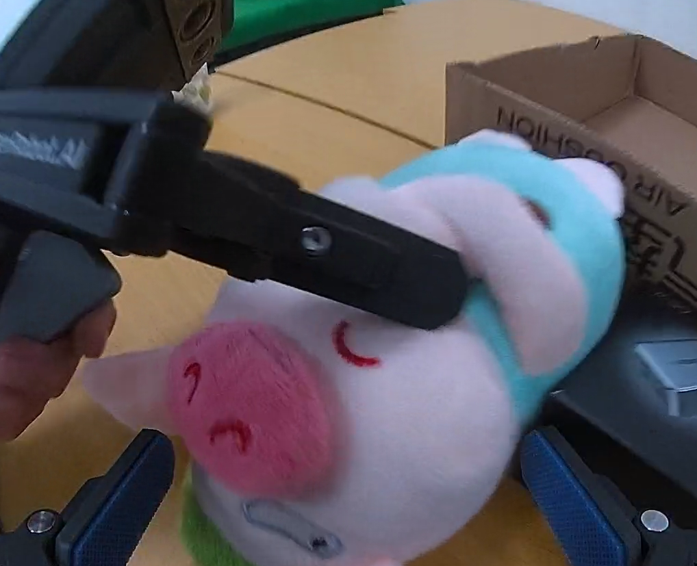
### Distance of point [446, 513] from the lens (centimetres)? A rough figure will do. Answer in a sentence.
Point [446, 513] sits about 9 cm away.

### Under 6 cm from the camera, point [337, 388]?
no

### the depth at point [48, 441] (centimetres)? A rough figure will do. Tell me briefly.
About 16 cm from the camera.

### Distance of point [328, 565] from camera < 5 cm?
no

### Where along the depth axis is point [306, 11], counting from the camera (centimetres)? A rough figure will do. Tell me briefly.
Depth: 95 cm.

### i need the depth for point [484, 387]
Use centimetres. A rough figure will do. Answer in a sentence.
It's roughly 9 cm from the lens.

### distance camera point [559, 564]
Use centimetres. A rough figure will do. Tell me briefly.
Close to 11 cm.

